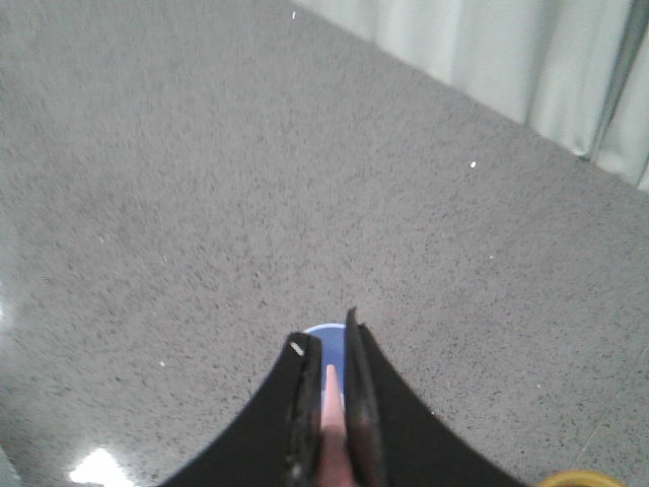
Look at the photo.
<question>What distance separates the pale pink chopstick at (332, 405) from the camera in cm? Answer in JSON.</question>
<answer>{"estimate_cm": 9.7}</answer>
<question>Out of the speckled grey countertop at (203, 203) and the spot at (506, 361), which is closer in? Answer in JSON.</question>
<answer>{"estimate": "spot at (506, 361)"}</answer>
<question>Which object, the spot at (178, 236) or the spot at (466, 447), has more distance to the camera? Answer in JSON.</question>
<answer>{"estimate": "spot at (178, 236)"}</answer>
